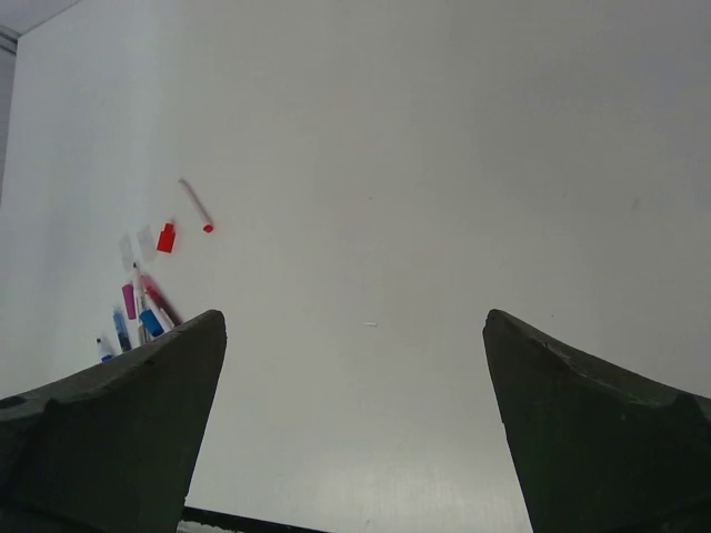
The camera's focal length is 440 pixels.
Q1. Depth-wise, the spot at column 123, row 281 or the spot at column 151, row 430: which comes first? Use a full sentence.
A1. Between the spot at column 123, row 281 and the spot at column 151, row 430, the one that comes first in depth is the spot at column 151, row 430.

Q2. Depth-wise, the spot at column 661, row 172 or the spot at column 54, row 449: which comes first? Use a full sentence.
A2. Between the spot at column 661, row 172 and the spot at column 54, row 449, the one that comes first in depth is the spot at column 54, row 449.

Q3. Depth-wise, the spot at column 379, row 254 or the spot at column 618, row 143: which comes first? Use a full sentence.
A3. Between the spot at column 379, row 254 and the spot at column 618, row 143, the one that comes first in depth is the spot at column 618, row 143.

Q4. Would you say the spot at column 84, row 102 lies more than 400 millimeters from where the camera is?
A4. Yes.

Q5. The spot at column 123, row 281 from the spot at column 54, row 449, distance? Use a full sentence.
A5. The 3D distance between the spot at column 123, row 281 and the spot at column 54, row 449 comes to 530 millimeters.

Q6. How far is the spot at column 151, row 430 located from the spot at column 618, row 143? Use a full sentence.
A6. Measured in 3D, the distance from the spot at column 151, row 430 to the spot at column 618, row 143 is 345 millimeters.

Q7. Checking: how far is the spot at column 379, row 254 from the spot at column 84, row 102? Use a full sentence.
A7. Measured point to point, the spot at column 379, row 254 and the spot at column 84, row 102 are 536 millimeters apart.

